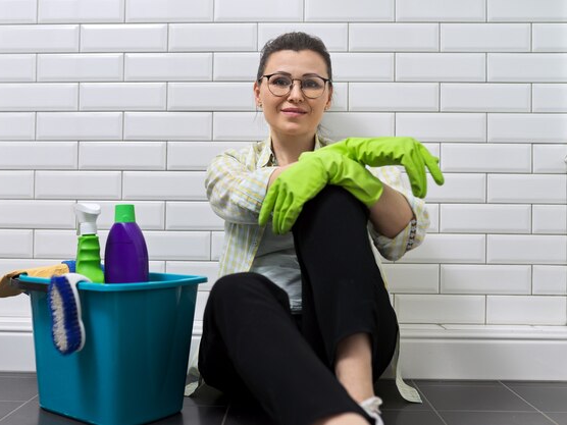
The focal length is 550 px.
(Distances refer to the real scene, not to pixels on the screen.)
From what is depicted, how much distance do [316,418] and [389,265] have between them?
2.91 ft

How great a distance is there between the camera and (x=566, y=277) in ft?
5.32

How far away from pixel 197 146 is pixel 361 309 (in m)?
0.89

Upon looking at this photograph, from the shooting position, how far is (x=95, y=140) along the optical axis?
5.38 ft

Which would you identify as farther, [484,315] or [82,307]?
[484,315]

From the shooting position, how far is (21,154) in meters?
1.65

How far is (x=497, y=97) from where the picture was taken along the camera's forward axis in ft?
5.33

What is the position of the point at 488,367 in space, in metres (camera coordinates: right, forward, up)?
(0.57, 1.55, -0.43)

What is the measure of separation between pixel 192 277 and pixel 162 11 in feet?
2.82

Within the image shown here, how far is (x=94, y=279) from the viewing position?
1.17m

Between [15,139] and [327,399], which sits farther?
[15,139]

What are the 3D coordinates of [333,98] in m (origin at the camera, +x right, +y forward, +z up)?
(0.15, 1.63, 0.33)

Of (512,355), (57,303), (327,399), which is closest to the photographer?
(327,399)

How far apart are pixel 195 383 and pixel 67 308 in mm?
440

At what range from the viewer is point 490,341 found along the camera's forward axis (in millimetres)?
1548

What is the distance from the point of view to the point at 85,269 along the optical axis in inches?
46.2

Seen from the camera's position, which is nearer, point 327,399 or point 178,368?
point 327,399

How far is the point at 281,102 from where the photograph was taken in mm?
1311

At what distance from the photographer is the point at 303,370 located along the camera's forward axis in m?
0.82

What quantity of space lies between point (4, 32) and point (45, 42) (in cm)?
13

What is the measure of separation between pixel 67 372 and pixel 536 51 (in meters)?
1.52

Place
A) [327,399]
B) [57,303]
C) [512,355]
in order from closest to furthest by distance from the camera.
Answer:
[327,399] → [57,303] → [512,355]

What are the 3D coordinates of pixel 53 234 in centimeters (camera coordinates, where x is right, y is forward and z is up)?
(-69, 164, -7)
